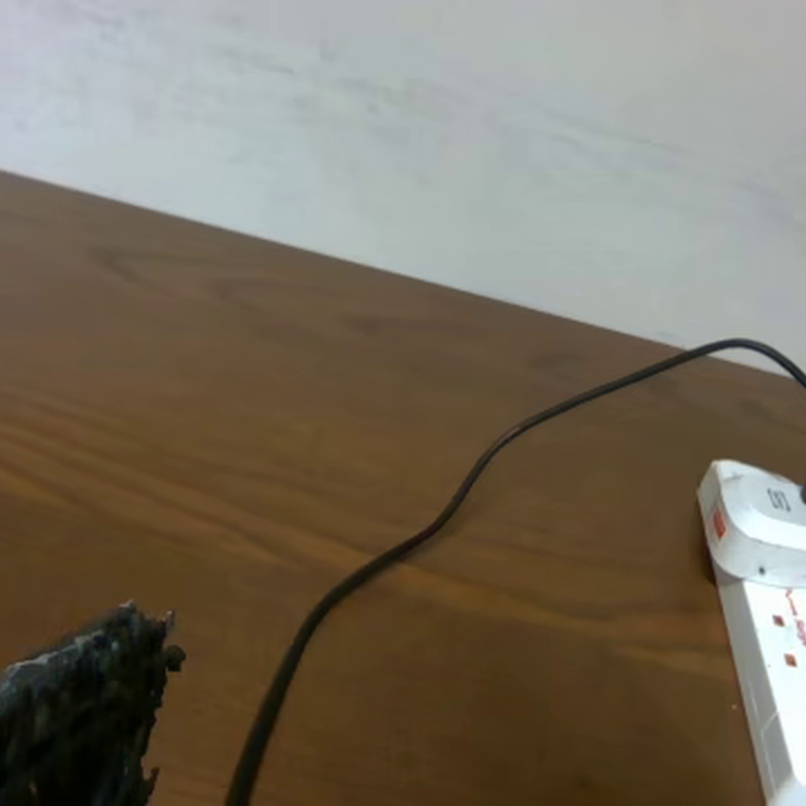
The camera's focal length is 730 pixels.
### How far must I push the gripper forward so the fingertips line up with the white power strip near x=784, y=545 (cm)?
Estimated 20.1 centimetres.

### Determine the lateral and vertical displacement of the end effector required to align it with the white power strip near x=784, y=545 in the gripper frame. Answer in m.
Go 0.127 metres right and 0.125 metres down.

